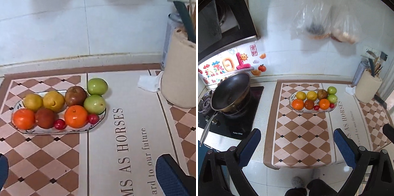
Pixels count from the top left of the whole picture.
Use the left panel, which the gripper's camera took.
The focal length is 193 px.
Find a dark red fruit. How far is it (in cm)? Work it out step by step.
Position in the image: (45, 117)
Edge pixels: (35, 114), (54, 122)
Size in pixels = sqrt((54 - 35)^2 + (122 - 114)^2) = 21 px
Real size ≈ 5.6 cm
Depth = focal length * real size / size in pixels = 193 * 5.6 / 21 = 51.5 cm
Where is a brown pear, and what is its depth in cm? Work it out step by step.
Position in the image: (76, 95)
Edge pixels: (64, 97), (87, 94)
Size in pixels = sqrt((87 - 64)^2 + (97 - 94)^2) = 23 px
Real size ≈ 6.4 cm
Depth = focal length * real size / size in pixels = 193 * 6.4 / 23 = 53.7 cm
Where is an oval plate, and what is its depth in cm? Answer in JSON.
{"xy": [64, 131], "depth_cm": 51.3}
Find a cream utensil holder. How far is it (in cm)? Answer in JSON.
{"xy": [190, 71], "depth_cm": 44.4}
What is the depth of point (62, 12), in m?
0.565
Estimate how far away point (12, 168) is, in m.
0.461
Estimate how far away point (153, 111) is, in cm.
54.1
